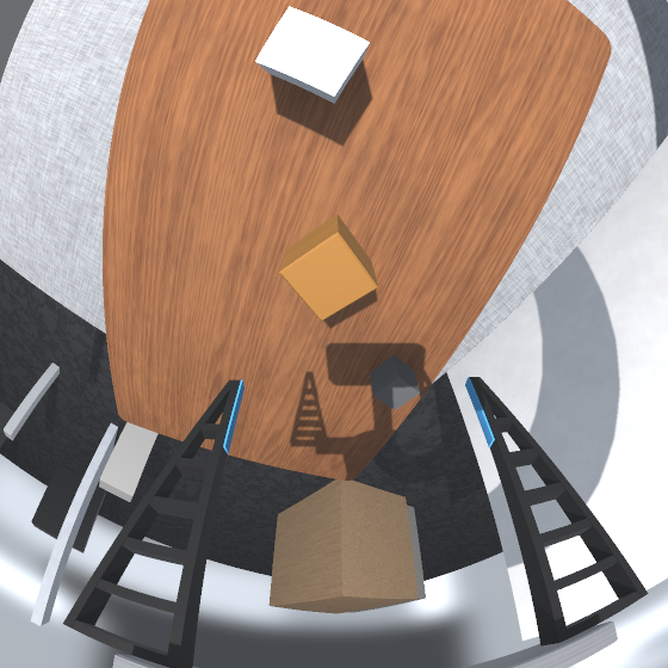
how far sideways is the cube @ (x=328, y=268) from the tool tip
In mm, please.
Left: 11mm.

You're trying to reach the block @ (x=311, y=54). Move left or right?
Left.

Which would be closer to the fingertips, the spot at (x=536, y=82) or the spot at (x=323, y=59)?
The spot at (x=323, y=59).

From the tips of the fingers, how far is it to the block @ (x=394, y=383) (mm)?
About 149mm.

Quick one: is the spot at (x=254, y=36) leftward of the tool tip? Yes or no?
Yes.

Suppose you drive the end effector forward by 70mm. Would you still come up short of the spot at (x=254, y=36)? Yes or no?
Yes.

